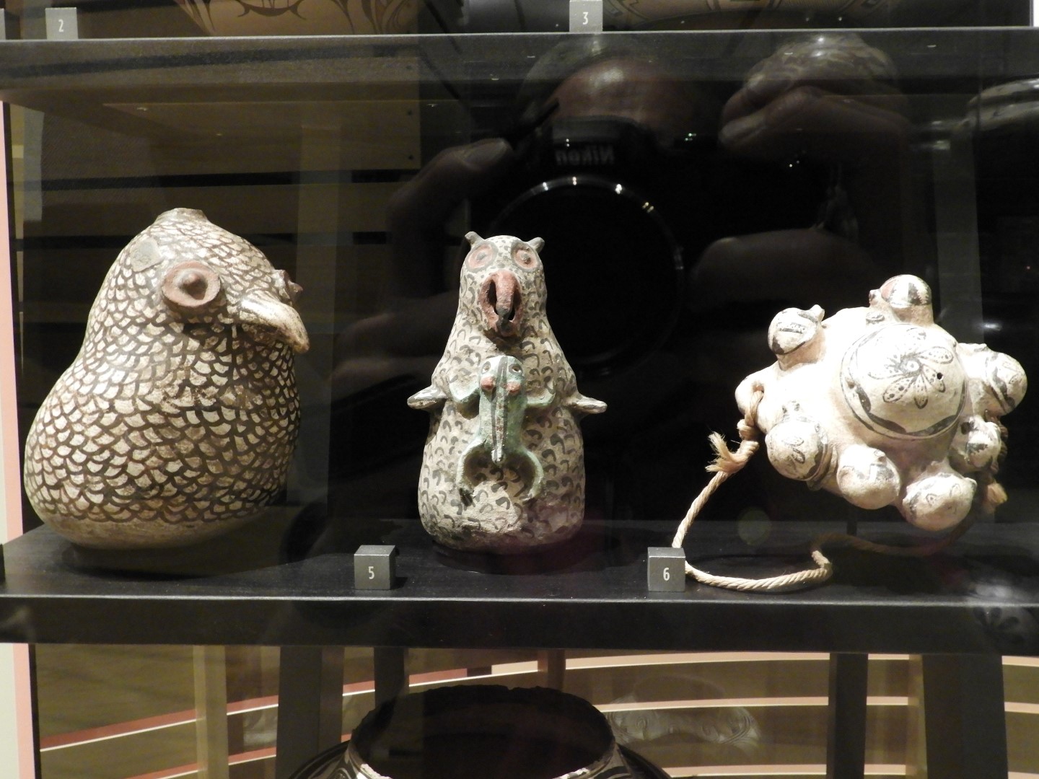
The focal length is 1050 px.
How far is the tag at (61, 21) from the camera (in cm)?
67.0
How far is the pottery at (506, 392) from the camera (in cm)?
65.4
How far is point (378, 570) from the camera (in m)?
0.598
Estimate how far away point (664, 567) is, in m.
0.591
